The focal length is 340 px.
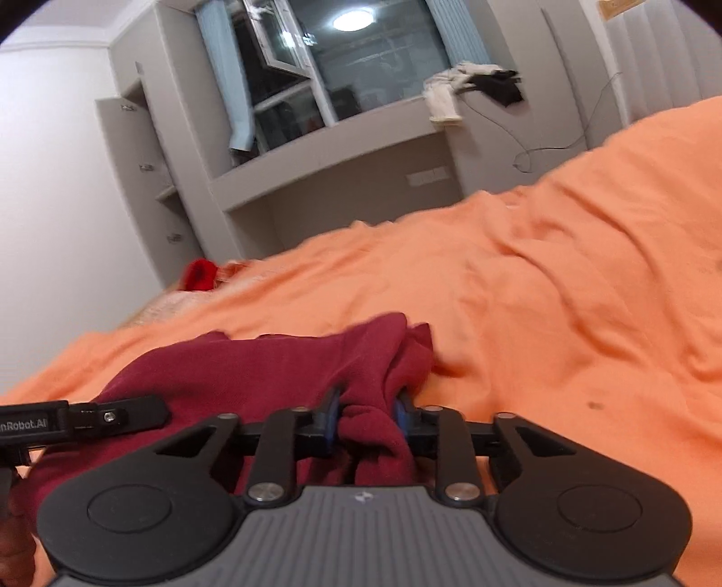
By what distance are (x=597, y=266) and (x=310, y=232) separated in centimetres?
220.7

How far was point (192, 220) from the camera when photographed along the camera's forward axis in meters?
1.840

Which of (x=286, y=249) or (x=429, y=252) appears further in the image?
(x=286, y=249)

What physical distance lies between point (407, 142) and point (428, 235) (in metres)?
1.693

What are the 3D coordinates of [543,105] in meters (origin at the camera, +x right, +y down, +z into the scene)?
(0.877, -1.026, 1.226)

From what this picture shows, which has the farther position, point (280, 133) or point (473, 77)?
point (280, 133)

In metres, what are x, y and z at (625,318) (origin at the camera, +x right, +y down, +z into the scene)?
(0.191, 0.002, 0.190)

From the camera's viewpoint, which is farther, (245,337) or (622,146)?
(245,337)

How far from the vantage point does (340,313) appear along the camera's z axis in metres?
0.408

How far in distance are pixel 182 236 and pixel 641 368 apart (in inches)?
95.41

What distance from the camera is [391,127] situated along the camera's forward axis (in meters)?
1.454

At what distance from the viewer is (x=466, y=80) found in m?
1.292

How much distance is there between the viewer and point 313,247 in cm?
117.1

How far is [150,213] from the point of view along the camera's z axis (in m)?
1.778

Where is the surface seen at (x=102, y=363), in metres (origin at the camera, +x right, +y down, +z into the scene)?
(-0.593, 0.108, 0.580)

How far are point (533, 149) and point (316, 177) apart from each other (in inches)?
53.99

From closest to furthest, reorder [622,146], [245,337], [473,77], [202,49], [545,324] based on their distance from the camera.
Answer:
1. [545,324]
2. [622,146]
3. [245,337]
4. [473,77]
5. [202,49]

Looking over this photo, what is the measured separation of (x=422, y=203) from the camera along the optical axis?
206.9cm

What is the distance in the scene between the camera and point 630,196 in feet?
0.763

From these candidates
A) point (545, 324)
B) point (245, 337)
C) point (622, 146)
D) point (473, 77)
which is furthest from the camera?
point (473, 77)

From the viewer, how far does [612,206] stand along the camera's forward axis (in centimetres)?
24.8

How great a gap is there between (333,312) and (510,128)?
1.481 m

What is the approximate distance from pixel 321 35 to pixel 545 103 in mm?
1695
